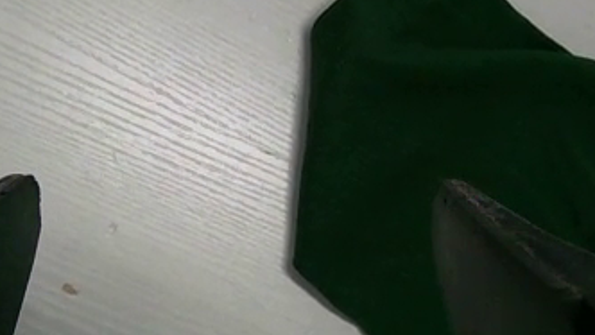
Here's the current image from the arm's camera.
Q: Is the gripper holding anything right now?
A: No, its fingers are apart and nothing appears to be gripped between them.
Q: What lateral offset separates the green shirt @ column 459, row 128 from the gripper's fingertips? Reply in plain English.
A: Best guess: 10.2 centimeters right.
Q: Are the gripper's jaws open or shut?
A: The jaws are open, with a wide gap between them.
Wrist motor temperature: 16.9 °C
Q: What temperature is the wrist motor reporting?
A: The wrist motor is reporting 16.9 °C.
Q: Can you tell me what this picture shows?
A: A piece of dark green fabric lies on a pale, wood-grained surface, with dark gripper fingers visible at the left and right edges.
